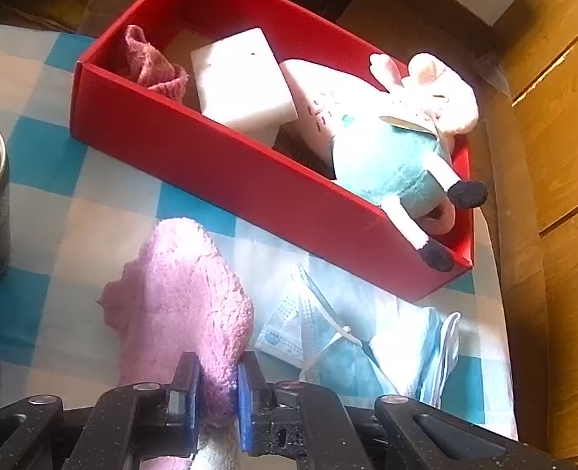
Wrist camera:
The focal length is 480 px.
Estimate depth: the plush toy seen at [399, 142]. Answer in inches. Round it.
~11 in
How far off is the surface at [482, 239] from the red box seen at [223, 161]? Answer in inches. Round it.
~11 in
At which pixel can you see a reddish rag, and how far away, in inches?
[152, 59], 11 in
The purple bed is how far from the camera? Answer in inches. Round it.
This image doesn't seem to have a purple bed in it.
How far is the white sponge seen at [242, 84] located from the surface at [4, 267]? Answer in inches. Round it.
~7 in
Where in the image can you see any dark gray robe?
I'd need a view that shows the dark gray robe, and this one doesn't.
